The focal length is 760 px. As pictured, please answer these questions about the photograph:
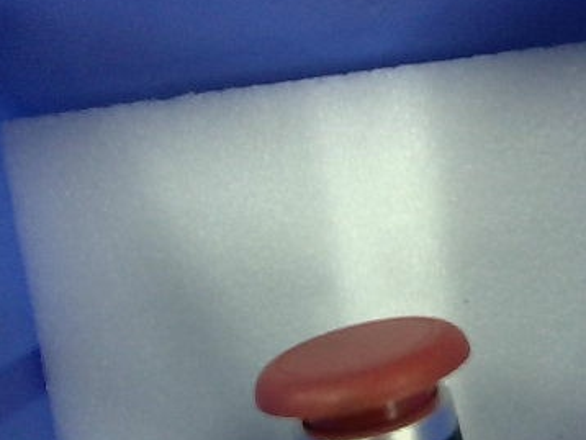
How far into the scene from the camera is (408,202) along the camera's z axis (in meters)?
0.17

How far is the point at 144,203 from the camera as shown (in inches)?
6.93

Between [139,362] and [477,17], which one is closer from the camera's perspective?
[477,17]

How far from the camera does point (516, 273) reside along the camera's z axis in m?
0.17

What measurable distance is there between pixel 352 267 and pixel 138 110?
0.06m

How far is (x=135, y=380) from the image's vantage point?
180mm

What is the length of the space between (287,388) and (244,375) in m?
0.04

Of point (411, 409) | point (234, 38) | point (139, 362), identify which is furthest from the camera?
point (139, 362)

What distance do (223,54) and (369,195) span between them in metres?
0.04

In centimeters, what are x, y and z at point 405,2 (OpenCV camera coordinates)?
(2.2, -4.3, 14.9)

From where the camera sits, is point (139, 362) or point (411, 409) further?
point (139, 362)

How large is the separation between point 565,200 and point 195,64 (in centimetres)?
8.5

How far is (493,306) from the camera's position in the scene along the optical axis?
0.552ft

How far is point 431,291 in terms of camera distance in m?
0.17

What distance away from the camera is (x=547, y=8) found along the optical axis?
15.3 cm

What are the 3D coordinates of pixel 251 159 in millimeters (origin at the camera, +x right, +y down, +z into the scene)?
(-9, -14, 173)

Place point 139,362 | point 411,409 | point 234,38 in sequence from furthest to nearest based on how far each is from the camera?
point 139,362 > point 234,38 > point 411,409

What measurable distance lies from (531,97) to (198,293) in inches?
3.40

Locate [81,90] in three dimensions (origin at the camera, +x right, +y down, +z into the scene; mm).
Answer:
(-45, -28, 170)

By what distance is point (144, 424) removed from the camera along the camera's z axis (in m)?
0.18

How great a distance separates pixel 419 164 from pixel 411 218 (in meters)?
0.01

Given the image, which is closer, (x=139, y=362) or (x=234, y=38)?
(x=234, y=38)

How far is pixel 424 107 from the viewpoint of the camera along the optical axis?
16.7 cm
